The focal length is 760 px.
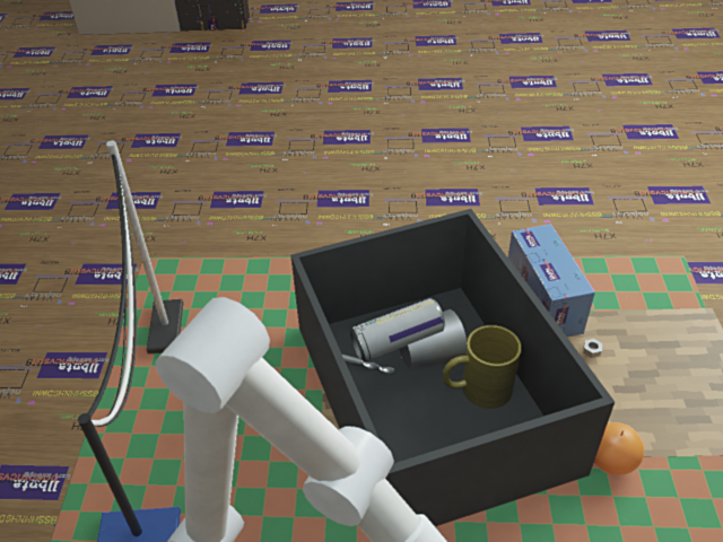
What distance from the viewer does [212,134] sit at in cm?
280.0

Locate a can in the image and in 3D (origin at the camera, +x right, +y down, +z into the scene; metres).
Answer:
[398,330], at (0.053, 0.086, 1.106)

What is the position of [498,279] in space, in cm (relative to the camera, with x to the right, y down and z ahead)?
(20.7, 1.3, 116.4)

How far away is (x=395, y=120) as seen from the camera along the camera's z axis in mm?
2835

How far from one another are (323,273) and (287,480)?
31.9 centimetres

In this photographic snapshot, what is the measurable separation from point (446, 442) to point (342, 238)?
1.320 metres

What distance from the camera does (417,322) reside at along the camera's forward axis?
1.111 m

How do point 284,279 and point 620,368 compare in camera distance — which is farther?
point 284,279

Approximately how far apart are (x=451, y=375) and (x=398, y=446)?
155mm

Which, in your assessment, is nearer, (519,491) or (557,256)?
(519,491)

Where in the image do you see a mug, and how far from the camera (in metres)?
[487,377], 1.097 metres

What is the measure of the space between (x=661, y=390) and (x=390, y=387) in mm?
405

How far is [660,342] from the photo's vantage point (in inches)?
48.66

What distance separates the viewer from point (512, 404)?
1.151m

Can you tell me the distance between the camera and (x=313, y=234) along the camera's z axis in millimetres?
2384

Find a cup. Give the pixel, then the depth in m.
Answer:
(437, 344), 1.154 m

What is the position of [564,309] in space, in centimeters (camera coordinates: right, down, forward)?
(31.3, 6.0, 119.6)

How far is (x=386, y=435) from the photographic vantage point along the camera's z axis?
1115 mm

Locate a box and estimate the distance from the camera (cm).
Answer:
(552, 277), 120.9 cm

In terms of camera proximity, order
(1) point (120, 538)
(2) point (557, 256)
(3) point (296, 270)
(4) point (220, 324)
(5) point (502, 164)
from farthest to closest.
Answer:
1. (5) point (502, 164)
2. (2) point (557, 256)
3. (3) point (296, 270)
4. (1) point (120, 538)
5. (4) point (220, 324)

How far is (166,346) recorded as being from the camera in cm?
122.9
